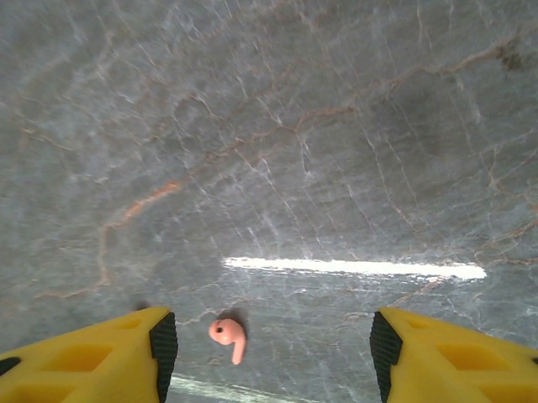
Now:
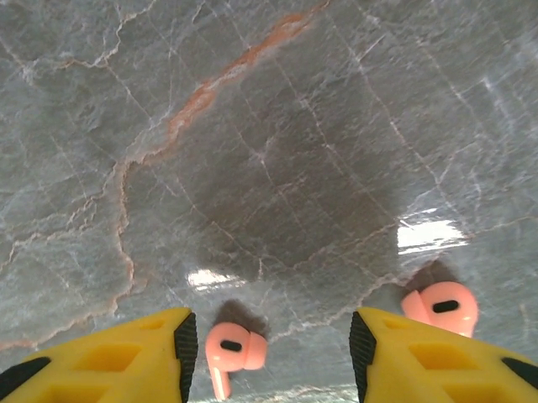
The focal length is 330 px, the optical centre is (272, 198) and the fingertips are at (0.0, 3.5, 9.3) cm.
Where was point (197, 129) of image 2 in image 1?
[134, 219]
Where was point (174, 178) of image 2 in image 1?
[124, 237]
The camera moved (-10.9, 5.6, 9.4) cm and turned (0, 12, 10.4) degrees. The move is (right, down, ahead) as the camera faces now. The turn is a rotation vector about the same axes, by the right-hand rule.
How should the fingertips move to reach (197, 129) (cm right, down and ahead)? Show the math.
Match in image 1: (134, 219)
Lens distortion: small
Without the rotation = (134, 219) rotated by (0, -12, -10.4) degrees = (51, 256)
Disparity in x = 51 - 197 = -146 px
Pixels from centre = 51 - 272 = -221 px
Depth = (focal length · move right - pixels from centre · move ahead) / disparity = (330 · (-10.9) - (-221) · 9.4) / (-146) = (-3597 - (-2077.4)) / (-146) = -1519.6 / (-146) = 10.4 cm
Right of the camera = (x - centre x) · depth / focal length = (197 - 272) · 10.4 / 330 = -2.4 cm
Down from the camera = (y - centre y) · depth / focal length = (129 - 198) · 10.4 / 330 = -2.2 cm
Offset = (right, down, depth) - fingertips = (-2.4, -2.2, 10.4) - (0.0, 3.5, 9.3) = (-2.4, -5.7, 1.1) cm
Would the fingertips close on that exact spot? no
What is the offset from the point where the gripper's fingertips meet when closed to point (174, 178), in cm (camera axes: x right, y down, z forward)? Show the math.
Match in image 1: (124, 237)
Lens distortion: small
Without the rotation = (124, 237) rotated by (0, -12, -10.4) degrees = (43, 278)
Disparity in x = 43 - 174 = -131 px
Pixels from centre = 43 - 272 = -229 px
Depth = (focal length · move right - pixels from centre · move ahead) / disparity = (330 · (-10.9) - (-229) · 9.4) / (-131) = (-3597 - (-2152.6)) / (-131) = -1444.4 / (-131) = 11.0 cm
Right of the camera = (x - centre x) · depth / focal length = (174 - 272) · 11.0 / 330 = -3.3 cm
Down from the camera = (y - centre y) · depth / focal length = (178 - 198) · 11.0 / 330 = -0.7 cm
Offset = (right, down, depth) - fingertips = (-3.3, -0.7, 11.0) - (0.0, 3.5, 9.3) = (-3.3, -4.2, 1.7) cm
Would the fingertips close on that exact spot? no
